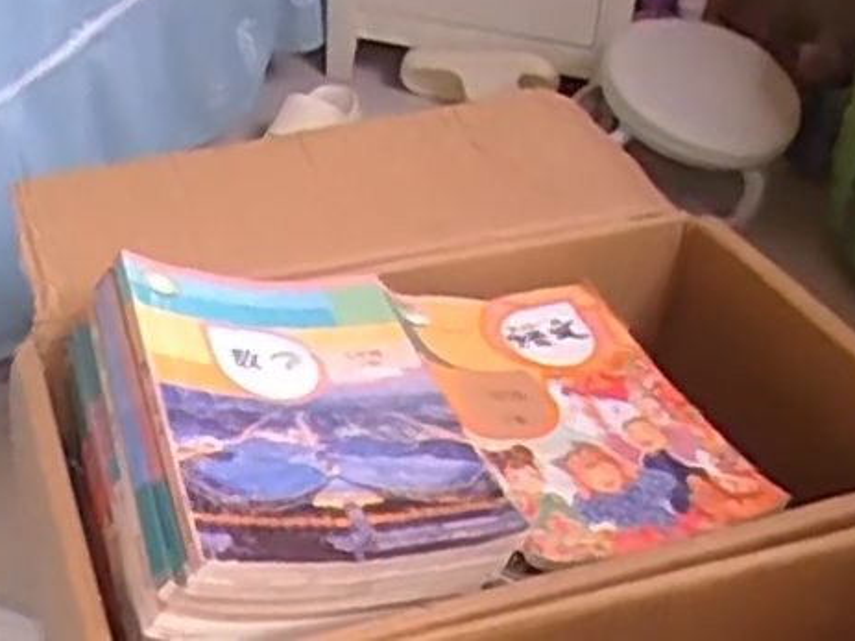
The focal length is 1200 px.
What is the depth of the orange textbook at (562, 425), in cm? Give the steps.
Edge pixels: (387, 291), (787, 500)
Physical size ~ 30.0 cm
Apparent size = sqrt((787 - 387)**2 + (500 - 291)**2) = 451 px
Depth = focal length * physical size / apparent size = 1200 * 30.0 / 451 = 79.8 cm
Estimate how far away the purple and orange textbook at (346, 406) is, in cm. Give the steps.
Edge pixels: (122, 254), (524, 527)
Physical size ~ 28.8 cm
Apparent size = sqrt((524 - 122)**2 + (527 - 254)**2) = 486 px
Depth = focal length * physical size / apparent size = 1200 * 28.8 / 486 = 71.1 cm
